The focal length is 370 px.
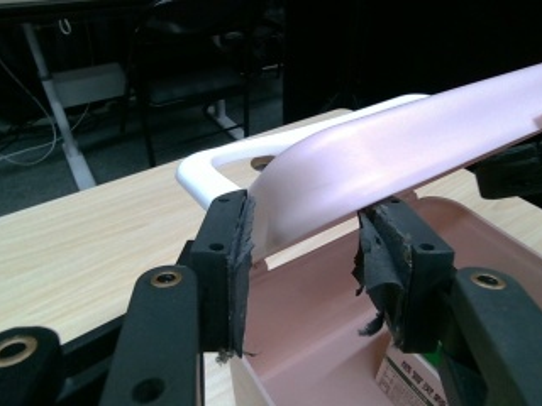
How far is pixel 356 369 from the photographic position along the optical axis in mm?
316

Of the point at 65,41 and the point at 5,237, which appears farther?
the point at 65,41

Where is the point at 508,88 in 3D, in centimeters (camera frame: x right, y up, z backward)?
(9.7, 4.6, -14.7)

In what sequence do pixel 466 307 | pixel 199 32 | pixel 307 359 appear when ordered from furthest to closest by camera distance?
pixel 199 32, pixel 307 359, pixel 466 307

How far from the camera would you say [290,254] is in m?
0.43

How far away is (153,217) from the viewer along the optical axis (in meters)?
0.47

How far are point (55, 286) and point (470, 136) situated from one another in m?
0.41

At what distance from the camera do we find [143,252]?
42.4 cm

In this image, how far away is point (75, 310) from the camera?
0.36 m

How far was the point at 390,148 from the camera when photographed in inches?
3.98

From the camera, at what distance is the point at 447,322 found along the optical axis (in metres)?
0.07

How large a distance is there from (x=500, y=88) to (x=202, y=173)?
14.7 centimetres

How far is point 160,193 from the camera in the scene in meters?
0.51

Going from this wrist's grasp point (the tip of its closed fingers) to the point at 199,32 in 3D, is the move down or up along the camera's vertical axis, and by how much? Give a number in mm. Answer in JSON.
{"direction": "up", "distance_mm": 576}

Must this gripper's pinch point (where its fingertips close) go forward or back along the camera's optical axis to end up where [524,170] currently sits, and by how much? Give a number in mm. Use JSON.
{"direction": "forward", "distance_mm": 135}

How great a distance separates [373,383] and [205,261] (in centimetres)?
29.1

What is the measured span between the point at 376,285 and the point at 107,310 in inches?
13.74

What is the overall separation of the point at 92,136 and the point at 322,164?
1984 mm

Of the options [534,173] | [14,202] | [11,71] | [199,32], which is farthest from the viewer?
[11,71]

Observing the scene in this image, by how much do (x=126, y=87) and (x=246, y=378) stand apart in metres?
1.36

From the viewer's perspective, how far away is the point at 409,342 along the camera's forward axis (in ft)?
0.26

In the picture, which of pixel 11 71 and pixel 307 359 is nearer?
pixel 307 359

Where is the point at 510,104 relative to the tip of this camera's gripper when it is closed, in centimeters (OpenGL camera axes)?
(8.5, 4.7, -3.1)

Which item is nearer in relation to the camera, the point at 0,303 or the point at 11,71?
the point at 0,303

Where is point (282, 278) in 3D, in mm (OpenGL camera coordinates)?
(8, -54, -262)

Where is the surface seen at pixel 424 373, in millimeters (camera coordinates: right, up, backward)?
(105, -117, -250)

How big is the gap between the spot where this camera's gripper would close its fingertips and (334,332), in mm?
257
